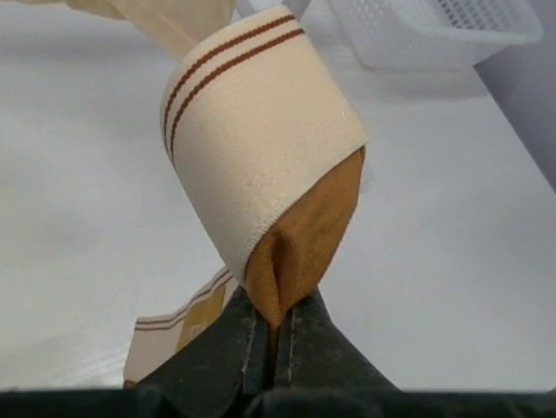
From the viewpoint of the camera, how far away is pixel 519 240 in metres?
0.656

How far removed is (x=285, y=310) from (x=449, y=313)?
475 millimetres

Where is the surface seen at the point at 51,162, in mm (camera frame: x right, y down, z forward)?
(-170, -35, 442)

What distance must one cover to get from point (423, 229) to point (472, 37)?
0.219 meters

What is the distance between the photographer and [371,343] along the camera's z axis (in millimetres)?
491

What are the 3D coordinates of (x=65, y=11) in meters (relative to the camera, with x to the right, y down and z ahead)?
(-0.186, -0.174, 0.521)

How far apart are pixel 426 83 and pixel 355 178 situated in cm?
64.3

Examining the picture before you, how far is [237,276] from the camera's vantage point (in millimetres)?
110

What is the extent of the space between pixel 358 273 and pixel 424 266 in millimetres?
84

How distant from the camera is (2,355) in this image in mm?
363

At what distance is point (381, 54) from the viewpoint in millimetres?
651

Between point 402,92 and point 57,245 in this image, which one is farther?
point 402,92

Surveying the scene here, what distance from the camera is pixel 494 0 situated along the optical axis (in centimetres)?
75.1

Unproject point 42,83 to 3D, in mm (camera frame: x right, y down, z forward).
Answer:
(-188, -100, 472)

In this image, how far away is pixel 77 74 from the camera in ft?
1.615

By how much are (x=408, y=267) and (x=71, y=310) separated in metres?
0.309

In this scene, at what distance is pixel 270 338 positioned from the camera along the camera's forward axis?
100mm

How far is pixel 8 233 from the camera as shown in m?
0.402

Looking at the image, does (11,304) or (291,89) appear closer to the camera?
(291,89)

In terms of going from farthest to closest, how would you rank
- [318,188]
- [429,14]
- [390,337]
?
[429,14], [390,337], [318,188]

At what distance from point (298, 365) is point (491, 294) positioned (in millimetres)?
554

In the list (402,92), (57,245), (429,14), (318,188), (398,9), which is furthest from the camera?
(429,14)
